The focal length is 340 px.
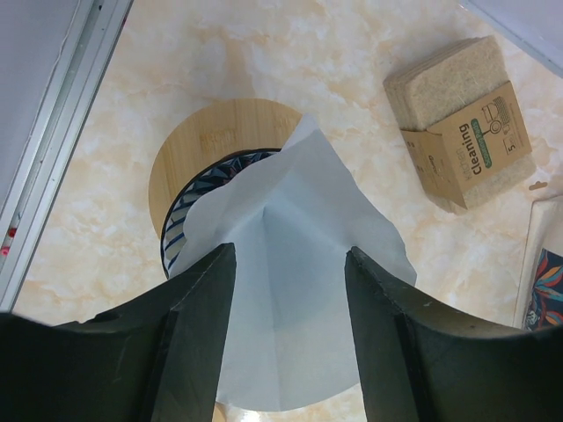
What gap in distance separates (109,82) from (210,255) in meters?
0.263

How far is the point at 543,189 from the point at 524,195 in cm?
2.6

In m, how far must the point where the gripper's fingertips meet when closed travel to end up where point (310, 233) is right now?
0.015

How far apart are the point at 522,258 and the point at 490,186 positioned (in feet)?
0.513

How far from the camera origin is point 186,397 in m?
0.085

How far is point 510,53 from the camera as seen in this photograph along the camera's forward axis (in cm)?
37.1

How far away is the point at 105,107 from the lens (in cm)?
31.4

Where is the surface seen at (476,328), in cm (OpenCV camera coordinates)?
(3.6, 2.2, 6.4)

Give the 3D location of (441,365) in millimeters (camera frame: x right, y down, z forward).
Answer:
(25, 25, 55)

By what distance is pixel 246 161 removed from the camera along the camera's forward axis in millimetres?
141

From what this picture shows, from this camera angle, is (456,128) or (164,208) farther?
(456,128)

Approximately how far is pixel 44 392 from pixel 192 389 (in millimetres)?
53

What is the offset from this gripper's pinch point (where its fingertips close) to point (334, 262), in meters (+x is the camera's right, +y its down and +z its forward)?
(0.020, 0.003, -0.003)

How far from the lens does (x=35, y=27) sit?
0.292m

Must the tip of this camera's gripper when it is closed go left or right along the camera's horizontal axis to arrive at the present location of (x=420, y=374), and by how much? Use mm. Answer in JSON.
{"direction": "right", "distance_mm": 24}

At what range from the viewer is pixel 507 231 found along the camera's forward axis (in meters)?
0.421

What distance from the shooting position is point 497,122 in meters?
0.327

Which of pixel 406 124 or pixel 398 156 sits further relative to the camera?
pixel 398 156

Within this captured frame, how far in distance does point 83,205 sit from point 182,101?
13.9cm

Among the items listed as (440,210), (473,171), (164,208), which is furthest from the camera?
(440,210)

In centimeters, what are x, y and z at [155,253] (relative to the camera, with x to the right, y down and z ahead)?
(-13.4, 4.3, 35.2)

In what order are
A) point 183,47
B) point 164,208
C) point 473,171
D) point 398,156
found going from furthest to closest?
point 398,156
point 473,171
point 183,47
point 164,208

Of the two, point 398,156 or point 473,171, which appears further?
point 398,156

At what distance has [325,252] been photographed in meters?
0.146

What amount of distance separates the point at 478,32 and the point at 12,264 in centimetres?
53.3

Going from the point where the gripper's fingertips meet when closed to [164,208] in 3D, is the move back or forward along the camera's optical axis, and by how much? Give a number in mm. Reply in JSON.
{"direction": "forward", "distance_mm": 52}

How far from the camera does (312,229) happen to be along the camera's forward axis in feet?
0.465
